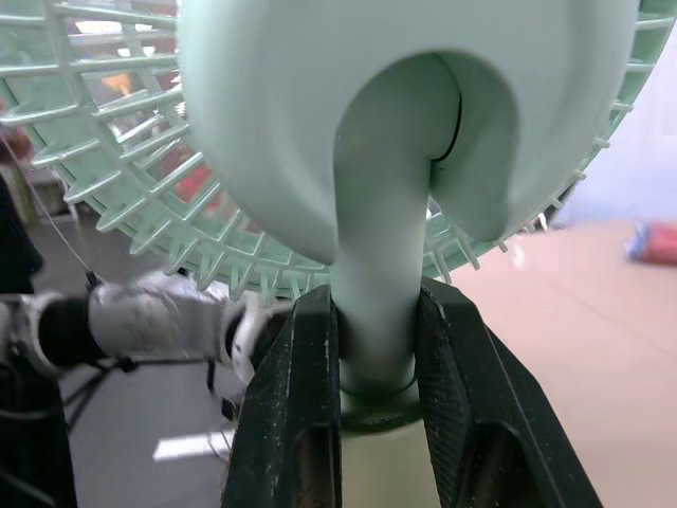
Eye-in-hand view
more distant of the point at [455, 243] / the point at [454, 326] - the point at [455, 243]
the point at [319, 334] z distance from camera - 6.9cm
viewer distance to the point at [167, 217] - 8.7cm
distance from camera to the point at [296, 305] - 7.8cm
